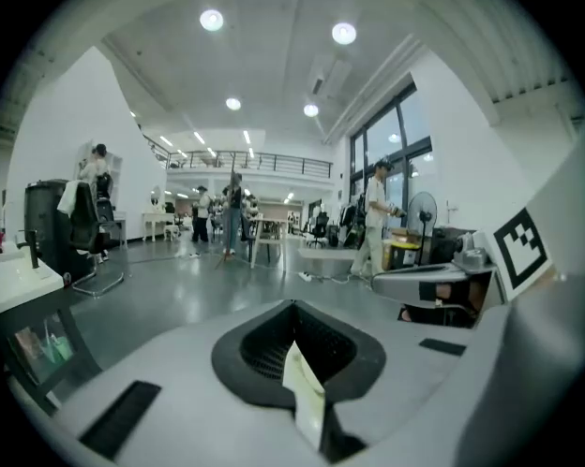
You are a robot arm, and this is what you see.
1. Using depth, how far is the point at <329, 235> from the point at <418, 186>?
Around 3.45 metres
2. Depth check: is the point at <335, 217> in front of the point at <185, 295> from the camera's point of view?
No
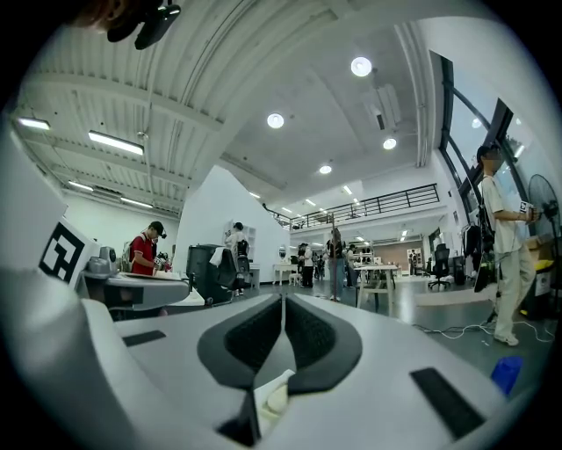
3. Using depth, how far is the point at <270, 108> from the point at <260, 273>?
Around 5.53 metres
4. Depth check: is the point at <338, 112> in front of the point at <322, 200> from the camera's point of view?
Yes
